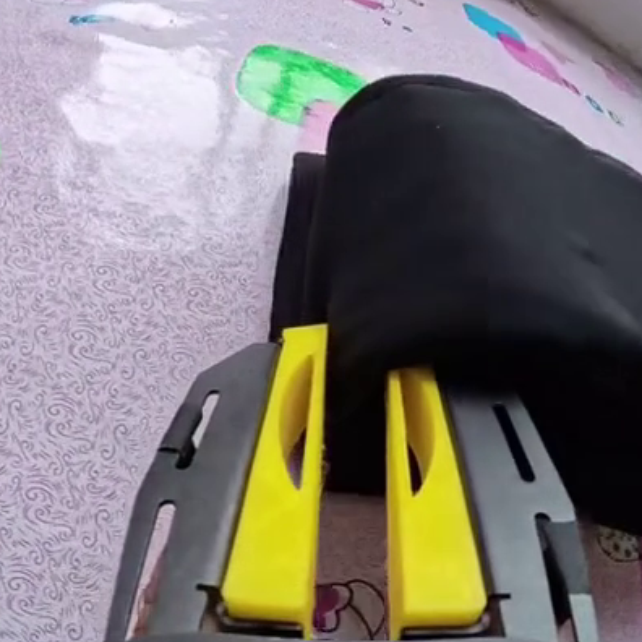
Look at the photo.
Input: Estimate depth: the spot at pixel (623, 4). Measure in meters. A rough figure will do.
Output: Approximately 1.09 m.
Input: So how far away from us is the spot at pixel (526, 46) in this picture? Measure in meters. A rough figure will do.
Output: I'd estimate 0.80 m.
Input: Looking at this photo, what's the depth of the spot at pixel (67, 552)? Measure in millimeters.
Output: Roughly 180 mm from the viewpoint.
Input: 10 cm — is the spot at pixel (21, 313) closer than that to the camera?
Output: no
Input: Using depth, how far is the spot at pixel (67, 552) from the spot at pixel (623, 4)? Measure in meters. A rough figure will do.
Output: About 1.85 m apart.
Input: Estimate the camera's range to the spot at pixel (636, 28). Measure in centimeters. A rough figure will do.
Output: 114 cm, roughly.
